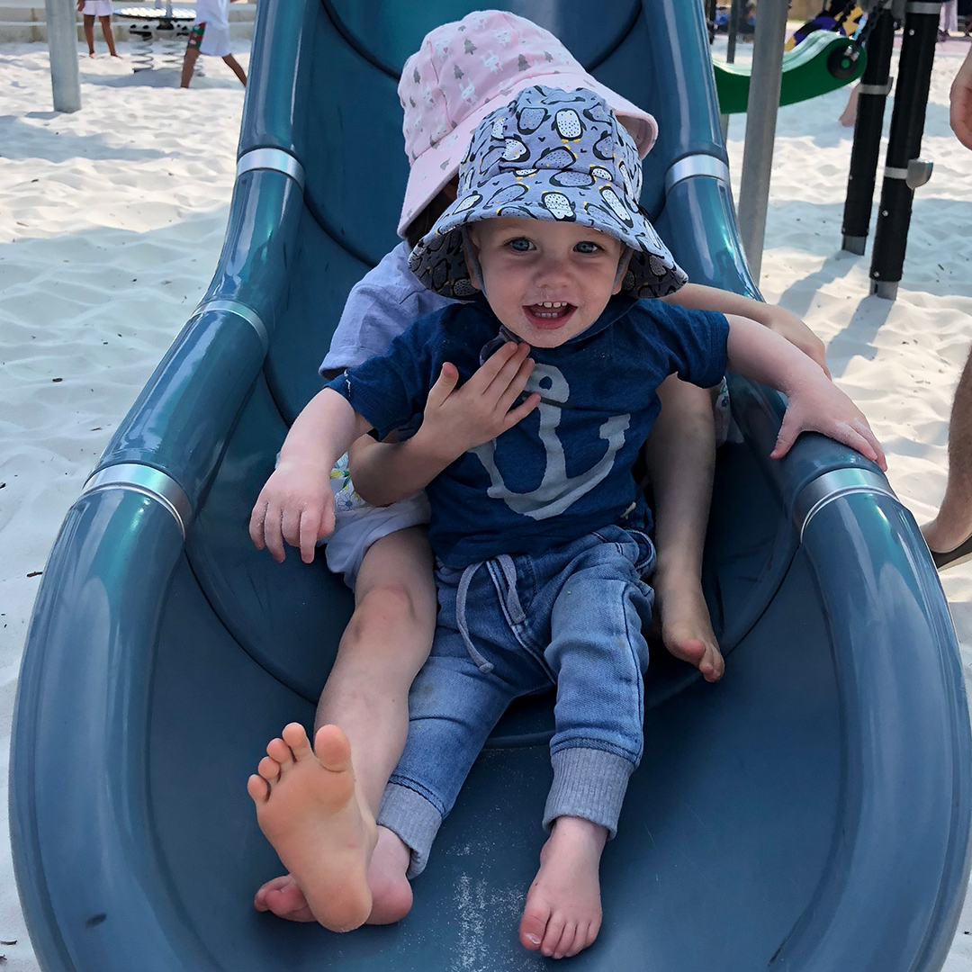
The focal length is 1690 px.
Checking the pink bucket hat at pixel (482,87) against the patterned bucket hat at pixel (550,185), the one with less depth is the patterned bucket hat.
